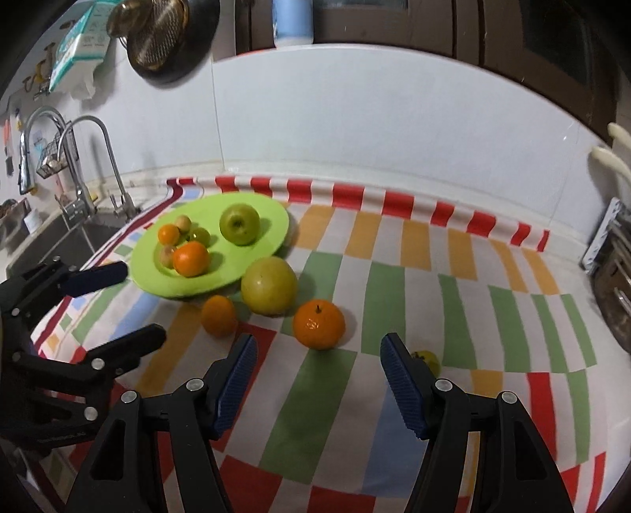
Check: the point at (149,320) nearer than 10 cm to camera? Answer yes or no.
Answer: No.
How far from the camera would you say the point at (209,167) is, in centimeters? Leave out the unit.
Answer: 39.0
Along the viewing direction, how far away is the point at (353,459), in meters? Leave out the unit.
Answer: 0.123
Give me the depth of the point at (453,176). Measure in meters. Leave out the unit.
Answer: 0.296
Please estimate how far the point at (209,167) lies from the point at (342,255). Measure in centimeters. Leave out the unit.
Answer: 31.3
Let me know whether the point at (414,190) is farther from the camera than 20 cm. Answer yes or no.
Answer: Yes.
